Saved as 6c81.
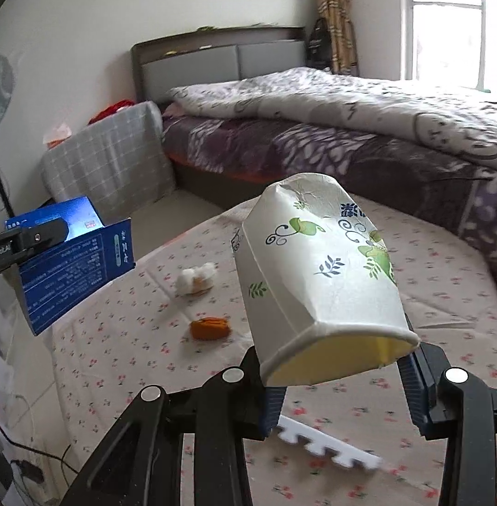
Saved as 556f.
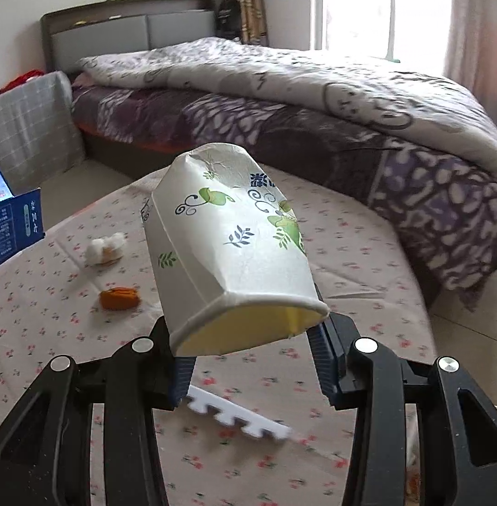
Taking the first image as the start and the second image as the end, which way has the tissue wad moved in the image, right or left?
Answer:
Left.
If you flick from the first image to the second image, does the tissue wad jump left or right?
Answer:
Left.
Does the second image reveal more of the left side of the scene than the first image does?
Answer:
No.
